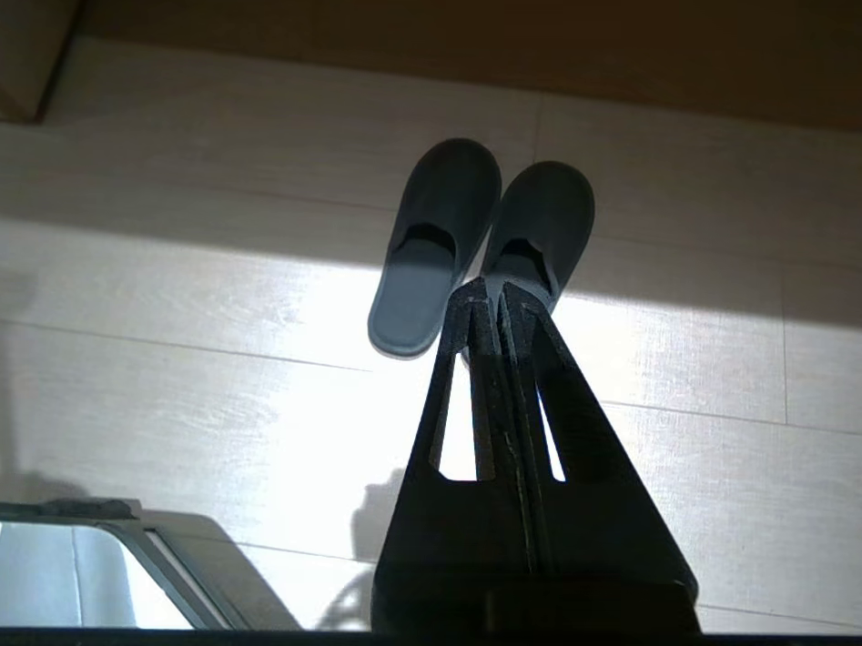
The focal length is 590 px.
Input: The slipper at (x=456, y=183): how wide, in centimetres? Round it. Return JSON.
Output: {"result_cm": 10}
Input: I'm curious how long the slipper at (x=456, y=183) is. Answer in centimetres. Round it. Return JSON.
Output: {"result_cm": 27}
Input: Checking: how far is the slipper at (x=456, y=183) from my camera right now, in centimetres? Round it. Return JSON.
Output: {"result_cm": 66}
